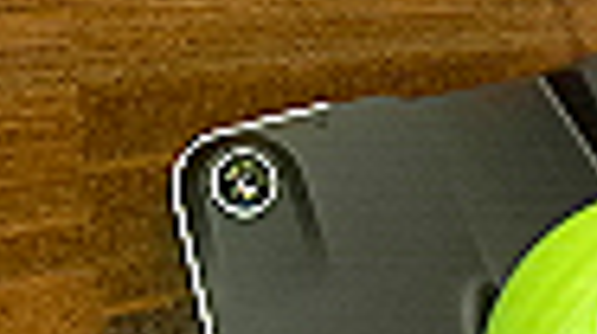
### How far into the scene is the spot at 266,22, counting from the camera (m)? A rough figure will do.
0.86 m

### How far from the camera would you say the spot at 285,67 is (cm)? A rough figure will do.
84 cm

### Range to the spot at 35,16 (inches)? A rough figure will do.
32 in

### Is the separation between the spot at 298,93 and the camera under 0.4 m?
No

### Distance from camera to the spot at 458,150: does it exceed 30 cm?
Yes

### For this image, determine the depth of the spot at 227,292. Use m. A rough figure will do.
0.46 m

